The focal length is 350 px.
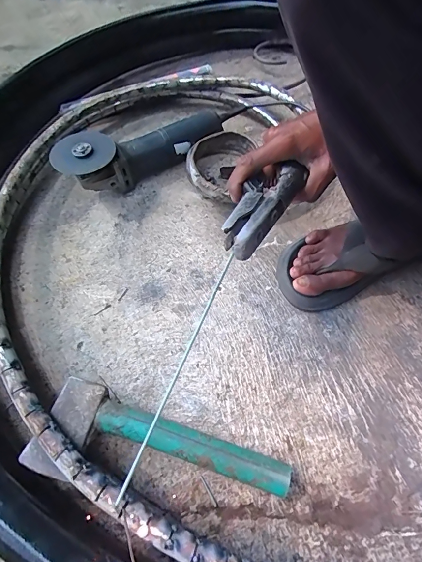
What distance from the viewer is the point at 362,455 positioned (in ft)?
1.269

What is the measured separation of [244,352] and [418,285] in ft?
0.873

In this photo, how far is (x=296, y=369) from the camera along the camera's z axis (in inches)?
17.21

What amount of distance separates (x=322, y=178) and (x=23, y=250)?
17.79 inches

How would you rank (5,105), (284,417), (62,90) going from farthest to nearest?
(62,90), (5,105), (284,417)

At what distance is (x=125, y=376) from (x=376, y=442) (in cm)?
30.4

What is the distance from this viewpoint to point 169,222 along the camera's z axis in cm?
56.0

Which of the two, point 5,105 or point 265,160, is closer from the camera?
point 265,160

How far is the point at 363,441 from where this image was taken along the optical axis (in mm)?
394

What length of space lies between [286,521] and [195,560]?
12.4 centimetres

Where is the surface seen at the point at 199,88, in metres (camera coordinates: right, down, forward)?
(-0.021, -0.369, 0.667)

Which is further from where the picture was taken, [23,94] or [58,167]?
[23,94]

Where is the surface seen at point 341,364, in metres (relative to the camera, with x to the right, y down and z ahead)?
(0.164, 0.105, 0.438)

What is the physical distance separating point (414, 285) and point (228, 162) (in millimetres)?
363

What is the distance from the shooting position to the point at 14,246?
21.53 inches

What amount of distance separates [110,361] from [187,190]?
310 mm

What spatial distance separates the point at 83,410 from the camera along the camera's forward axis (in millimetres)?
373

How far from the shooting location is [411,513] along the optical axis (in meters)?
0.360

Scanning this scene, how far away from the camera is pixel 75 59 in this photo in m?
0.650

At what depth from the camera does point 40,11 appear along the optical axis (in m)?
0.904

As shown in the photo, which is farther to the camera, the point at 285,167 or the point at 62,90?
the point at 62,90

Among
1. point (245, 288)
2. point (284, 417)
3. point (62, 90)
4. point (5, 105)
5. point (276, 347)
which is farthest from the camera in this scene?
point (62, 90)

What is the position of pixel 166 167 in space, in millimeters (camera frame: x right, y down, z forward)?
(-78, -199, 609)
